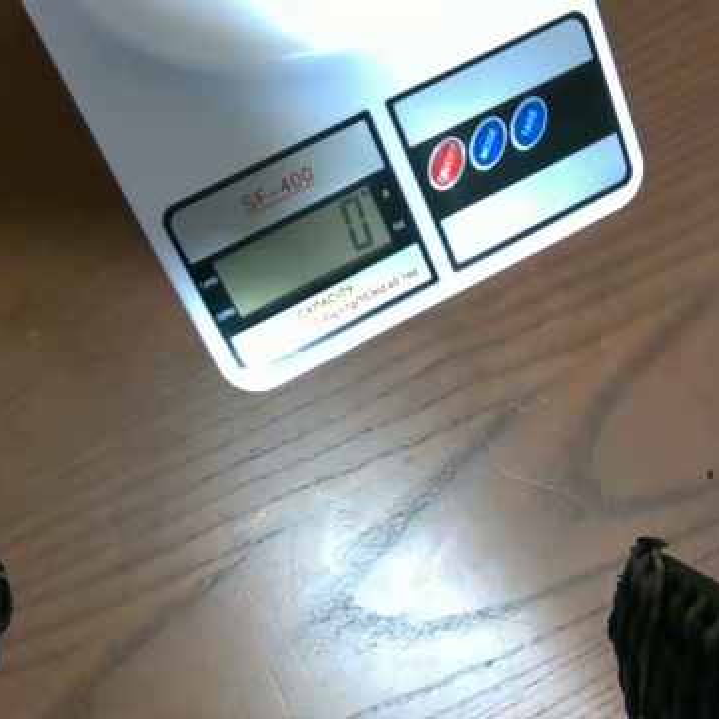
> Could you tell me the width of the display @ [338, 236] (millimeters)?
Maybe 18 millimeters.
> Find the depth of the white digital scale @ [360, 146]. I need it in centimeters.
That's 18.9 centimeters.
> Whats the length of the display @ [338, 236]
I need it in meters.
Approximately 0.051 meters.
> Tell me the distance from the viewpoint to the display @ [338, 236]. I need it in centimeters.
Maybe 19.4 centimeters.
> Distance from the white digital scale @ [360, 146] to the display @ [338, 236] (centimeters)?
Best guess: 2.7 centimeters.
